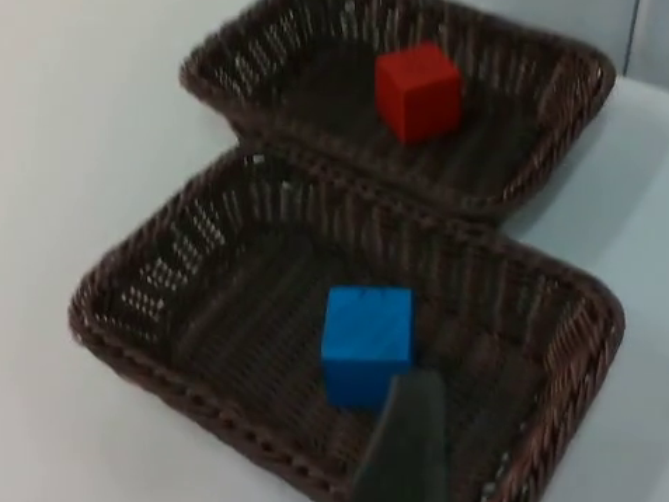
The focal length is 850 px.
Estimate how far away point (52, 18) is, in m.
0.831
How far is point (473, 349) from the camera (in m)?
0.525
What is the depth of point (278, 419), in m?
0.499
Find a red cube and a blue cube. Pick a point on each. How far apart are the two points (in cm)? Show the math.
Red cube: at (417, 80), depth: about 61.2 cm
Blue cube: at (369, 320), depth: about 48.4 cm
Gap across the image: about 15.7 cm
Depth gap = 61.2 - 48.4 = 12.8 cm
Total distance = sqrt(gap across the image^2 + depth gap^2) = sqrt(15.7^2 + 12.8^2) = 20.3 cm
